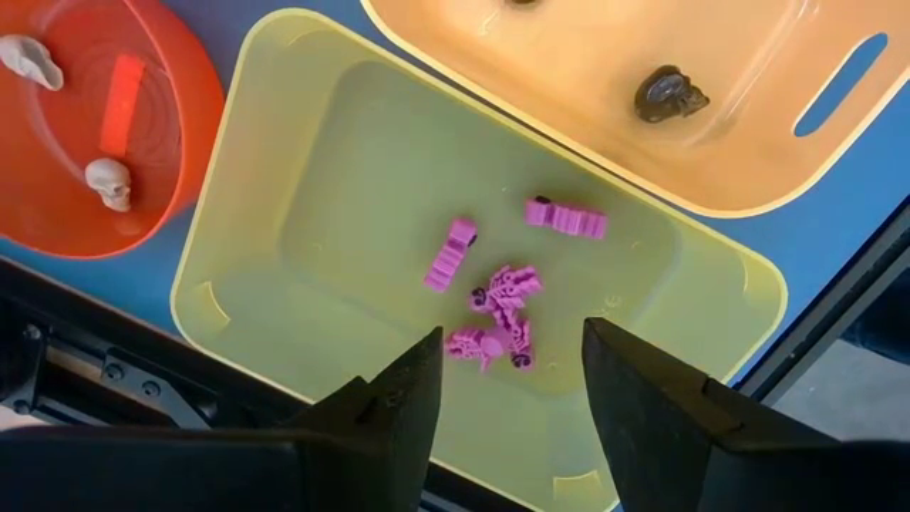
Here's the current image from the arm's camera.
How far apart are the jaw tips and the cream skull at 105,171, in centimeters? 20.6 cm
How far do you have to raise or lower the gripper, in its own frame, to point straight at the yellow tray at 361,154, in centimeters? 3.0 cm up
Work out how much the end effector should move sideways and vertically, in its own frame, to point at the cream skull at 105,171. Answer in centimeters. 17.1 cm to the left, 2.3 cm up
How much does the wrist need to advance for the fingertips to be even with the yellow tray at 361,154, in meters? 0.114 m
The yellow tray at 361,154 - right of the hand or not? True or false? false
